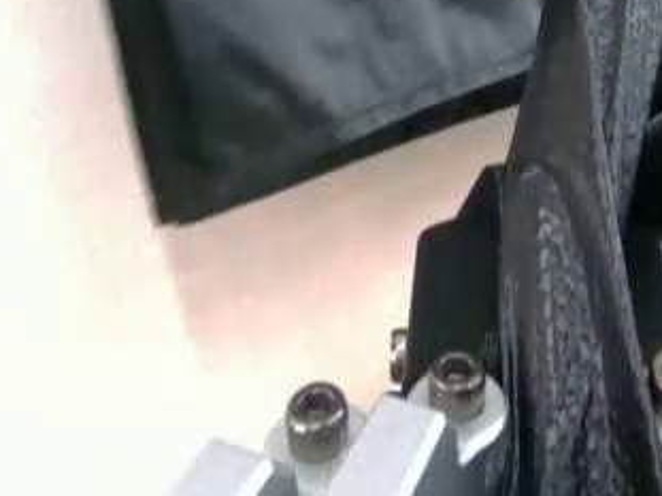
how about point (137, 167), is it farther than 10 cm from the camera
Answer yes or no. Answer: yes
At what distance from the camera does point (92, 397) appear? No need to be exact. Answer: around 31 cm
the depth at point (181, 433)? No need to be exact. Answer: around 33 cm
